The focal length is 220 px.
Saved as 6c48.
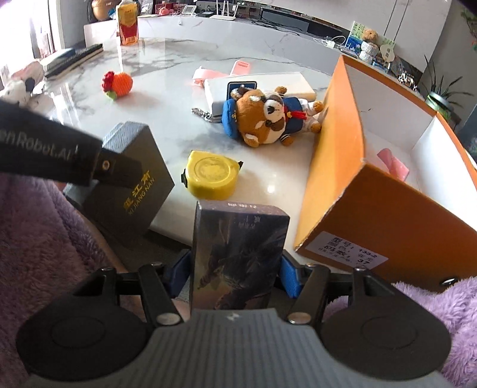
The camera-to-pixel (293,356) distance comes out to 0.042 meters.
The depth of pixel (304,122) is 0.278 meters.
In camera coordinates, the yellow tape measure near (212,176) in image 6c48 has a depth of 0.216 meters.
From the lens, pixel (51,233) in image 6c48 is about 0.111 meters away.
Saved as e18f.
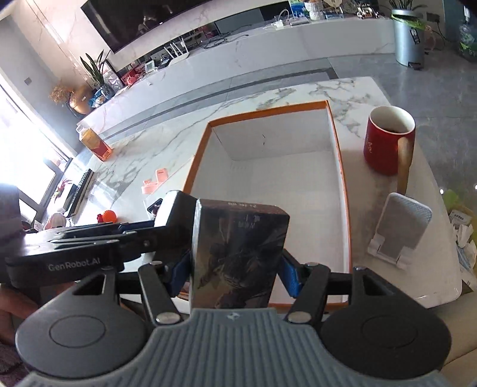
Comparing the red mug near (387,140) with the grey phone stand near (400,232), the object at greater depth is the red mug.
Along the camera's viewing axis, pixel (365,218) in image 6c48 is 0.132 meters out.
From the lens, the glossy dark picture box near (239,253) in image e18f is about 0.106 meters away.
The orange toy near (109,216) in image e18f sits 0.528 meters from the camera.
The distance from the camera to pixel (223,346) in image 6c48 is 0.046 meters.
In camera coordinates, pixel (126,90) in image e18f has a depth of 1.979 meters.
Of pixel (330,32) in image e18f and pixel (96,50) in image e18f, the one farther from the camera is pixel (96,50) in image e18f.
